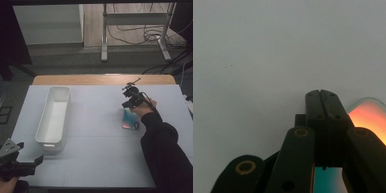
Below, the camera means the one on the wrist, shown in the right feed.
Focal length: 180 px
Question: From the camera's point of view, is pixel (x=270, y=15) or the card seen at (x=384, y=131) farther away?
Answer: pixel (x=270, y=15)

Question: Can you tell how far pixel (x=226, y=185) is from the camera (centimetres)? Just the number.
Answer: 5.2

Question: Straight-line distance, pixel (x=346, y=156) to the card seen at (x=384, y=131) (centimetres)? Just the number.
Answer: 3.7

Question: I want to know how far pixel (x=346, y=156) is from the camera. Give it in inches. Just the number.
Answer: 2.8

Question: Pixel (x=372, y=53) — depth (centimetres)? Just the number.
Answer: 12.7

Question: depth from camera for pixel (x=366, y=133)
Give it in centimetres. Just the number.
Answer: 6.8

